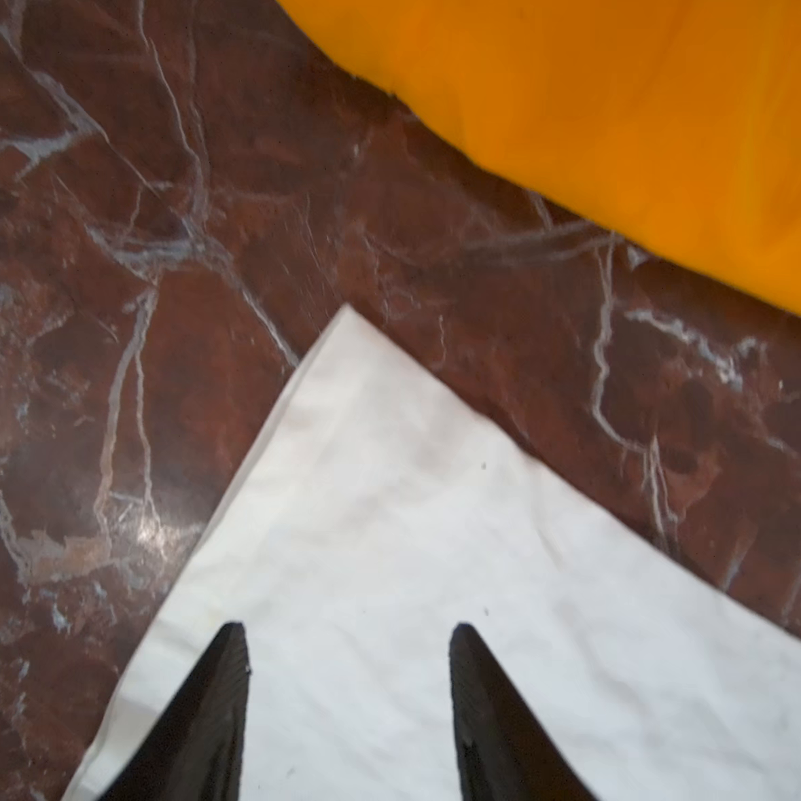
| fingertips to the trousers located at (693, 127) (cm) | 15.4 |
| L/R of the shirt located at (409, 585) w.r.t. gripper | right |
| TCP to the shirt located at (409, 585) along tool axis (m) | 0.067 |
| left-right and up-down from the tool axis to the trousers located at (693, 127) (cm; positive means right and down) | (9.5, -9.2) |
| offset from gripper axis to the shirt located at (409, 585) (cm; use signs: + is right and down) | (2.3, 5.6) |
